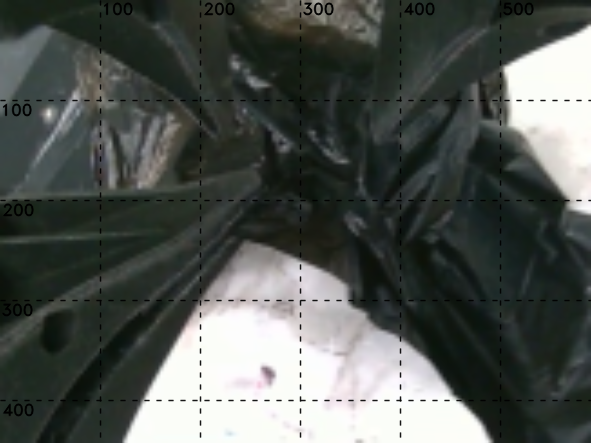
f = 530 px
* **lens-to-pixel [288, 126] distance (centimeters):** 18.1
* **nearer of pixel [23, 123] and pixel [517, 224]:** pixel [517, 224]
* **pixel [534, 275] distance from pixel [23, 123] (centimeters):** 34.1
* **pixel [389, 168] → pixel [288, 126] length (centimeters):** 3.7
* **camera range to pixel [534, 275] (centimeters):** 19.4
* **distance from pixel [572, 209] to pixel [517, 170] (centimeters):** 4.3
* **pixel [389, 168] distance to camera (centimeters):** 17.5
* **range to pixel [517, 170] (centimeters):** 18.4
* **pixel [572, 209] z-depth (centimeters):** 21.0
